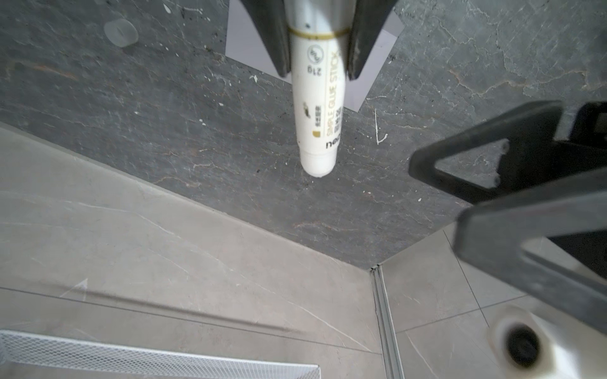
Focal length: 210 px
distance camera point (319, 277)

Point (319, 277) sits 26.0 inches from the camera.

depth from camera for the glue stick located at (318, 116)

From the lens, the glue stick located at (318, 116) is about 3.9 inches away.

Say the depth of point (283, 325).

The camera is separated from point (283, 325) by 20.4 inches.

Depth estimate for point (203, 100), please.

The camera is separated from point (203, 100) by 13.9 inches.

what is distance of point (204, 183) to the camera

The depth at point (204, 183) is 18.7 inches.

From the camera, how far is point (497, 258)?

Seen from the camera, point (497, 258) lies at a depth of 2.5 inches.

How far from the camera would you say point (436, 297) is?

Point (436, 297) lies at roughly 24.5 inches from the camera.

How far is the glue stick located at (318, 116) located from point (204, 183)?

Straight-line distance, the glue stick located at (318, 116) to point (204, 183): 17.9 inches.

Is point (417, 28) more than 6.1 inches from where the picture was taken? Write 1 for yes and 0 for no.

1

